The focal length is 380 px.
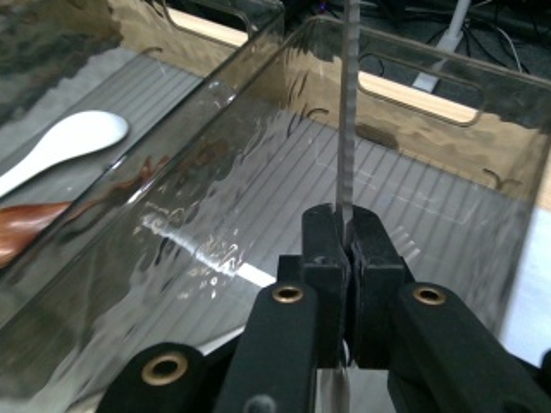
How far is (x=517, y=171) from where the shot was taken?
0.682ft

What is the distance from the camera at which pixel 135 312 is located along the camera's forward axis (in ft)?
0.709

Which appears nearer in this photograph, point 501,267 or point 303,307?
point 303,307

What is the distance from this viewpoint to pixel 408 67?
8.80 inches

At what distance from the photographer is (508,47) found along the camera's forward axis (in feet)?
4.502

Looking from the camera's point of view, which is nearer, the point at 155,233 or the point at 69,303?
the point at 69,303

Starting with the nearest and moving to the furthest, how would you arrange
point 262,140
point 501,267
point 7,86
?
point 501,267, point 262,140, point 7,86

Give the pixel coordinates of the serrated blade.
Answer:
(348,121)

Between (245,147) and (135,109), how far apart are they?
0.400ft

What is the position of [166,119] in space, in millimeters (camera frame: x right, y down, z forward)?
(-55, -44, 192)

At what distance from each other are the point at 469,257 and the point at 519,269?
0.086m

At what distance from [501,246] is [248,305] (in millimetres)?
135

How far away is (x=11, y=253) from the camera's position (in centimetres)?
22.9

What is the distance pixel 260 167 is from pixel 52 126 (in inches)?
6.78

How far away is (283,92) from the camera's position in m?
0.255

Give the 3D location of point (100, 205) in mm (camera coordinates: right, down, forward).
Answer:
(-79, 0, 175)

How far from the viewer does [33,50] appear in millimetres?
301

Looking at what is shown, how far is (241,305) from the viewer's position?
21.4 cm
